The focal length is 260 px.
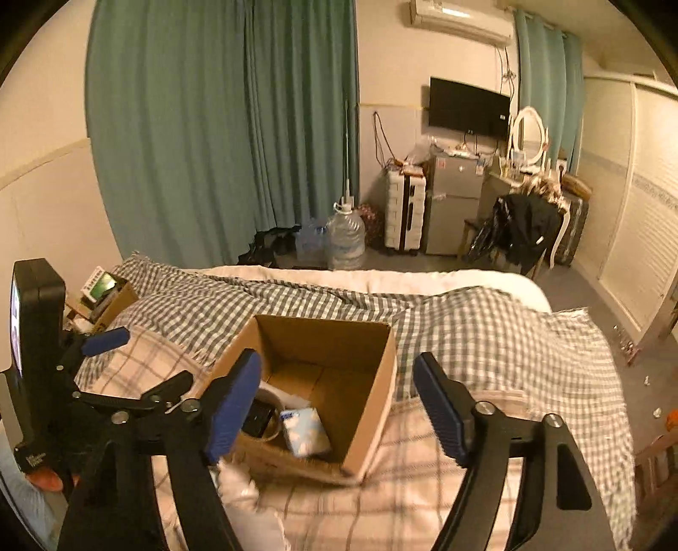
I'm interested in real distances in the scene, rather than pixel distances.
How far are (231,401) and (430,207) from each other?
1.953m

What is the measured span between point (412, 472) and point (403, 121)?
223.7 centimetres

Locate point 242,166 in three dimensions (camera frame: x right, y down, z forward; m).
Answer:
(-0.788, -0.904, 1.925)

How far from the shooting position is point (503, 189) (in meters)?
1.666

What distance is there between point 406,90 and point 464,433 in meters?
2.309

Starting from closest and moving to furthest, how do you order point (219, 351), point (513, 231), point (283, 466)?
point (283, 466) → point (219, 351) → point (513, 231)

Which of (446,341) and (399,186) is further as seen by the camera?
(399,186)

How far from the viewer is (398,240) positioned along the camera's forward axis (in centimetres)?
197.2

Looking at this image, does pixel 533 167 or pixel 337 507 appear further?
pixel 533 167

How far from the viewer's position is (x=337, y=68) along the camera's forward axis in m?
1.661

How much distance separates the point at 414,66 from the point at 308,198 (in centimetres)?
153.2

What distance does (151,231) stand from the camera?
988 millimetres

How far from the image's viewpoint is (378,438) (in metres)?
0.271

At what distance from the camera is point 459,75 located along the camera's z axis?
5.010ft

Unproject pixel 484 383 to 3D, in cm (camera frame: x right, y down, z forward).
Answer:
(20.4, 15.0, 30.5)

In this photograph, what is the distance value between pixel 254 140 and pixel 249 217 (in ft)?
2.261

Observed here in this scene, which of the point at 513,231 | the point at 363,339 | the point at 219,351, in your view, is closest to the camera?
the point at 363,339

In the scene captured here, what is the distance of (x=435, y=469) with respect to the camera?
22.3 centimetres

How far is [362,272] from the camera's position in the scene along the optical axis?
76.4cm

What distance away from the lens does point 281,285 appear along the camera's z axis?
0.621m

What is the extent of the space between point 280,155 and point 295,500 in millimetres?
2349

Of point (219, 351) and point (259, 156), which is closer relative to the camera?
point (219, 351)

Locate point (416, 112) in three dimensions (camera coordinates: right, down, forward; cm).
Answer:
(63.1, -133.3, 178.2)
